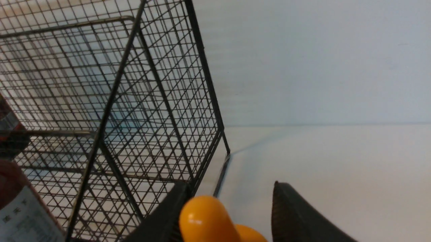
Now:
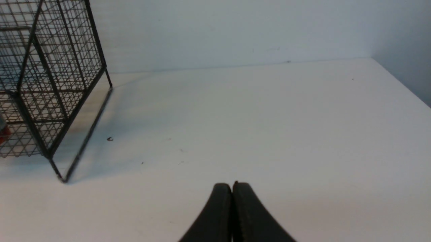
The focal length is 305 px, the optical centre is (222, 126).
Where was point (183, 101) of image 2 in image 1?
[338, 201]
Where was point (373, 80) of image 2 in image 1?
out of view
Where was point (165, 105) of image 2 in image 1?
hidden
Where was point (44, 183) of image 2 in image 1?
out of view
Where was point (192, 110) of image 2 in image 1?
[357, 228]
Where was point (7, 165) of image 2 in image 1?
out of view
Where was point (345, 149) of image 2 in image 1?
out of view
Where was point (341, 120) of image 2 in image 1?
out of view
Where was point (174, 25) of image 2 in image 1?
[327, 68]
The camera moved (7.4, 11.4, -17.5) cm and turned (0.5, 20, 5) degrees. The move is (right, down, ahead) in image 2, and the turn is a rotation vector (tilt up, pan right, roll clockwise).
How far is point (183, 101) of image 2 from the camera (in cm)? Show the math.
Same point in image 1: (338, 201)
Lens distortion: small
With the camera's turn undone = (338, 201) rotated by (-0.5, -20, -5) degrees = (232, 193)
Disparity in y = 193 - 101 = 92 px
Pixels from centre = 193 - 126 = 67 px
Depth = (focal length · move down - pixels from centre · move ahead) / disparity = (305 · 11.4 - 67 · (-17.5)) / 92 = (3477 - (-1172.5)) / 92 = 4649.5 / 92 = 50.5 cm
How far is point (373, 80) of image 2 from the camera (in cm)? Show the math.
Same point in image 1: out of view, so can't triangulate
Depth ≈ 53.3 cm
